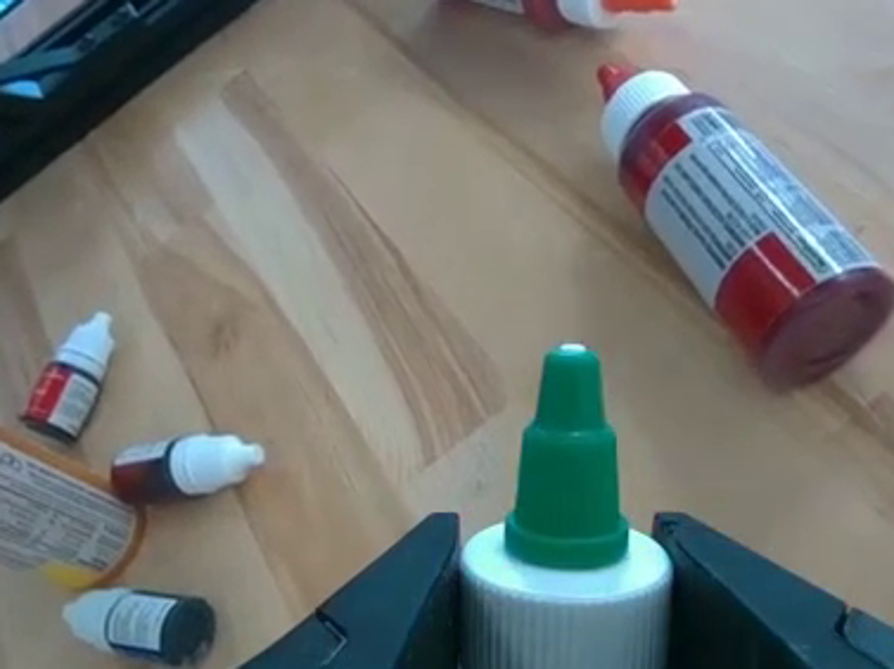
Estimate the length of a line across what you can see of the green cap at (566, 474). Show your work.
True span ~ 2.6 cm
Edges: (566, 345), (566, 568)
Span in the image = 568 - 345 = 223 px
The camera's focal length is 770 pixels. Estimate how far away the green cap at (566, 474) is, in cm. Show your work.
Distance from the camera = focal length * true span / span in the image = 770 * 2.6 / 223 = 9.0 cm
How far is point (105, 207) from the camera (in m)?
0.339
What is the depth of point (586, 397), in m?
0.091
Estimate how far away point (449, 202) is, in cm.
26.3
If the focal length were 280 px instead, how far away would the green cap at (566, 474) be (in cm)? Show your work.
Distance from the camera = focal length * true span / span in the image = 280 * 2.6 / 223 = 3.3 cm
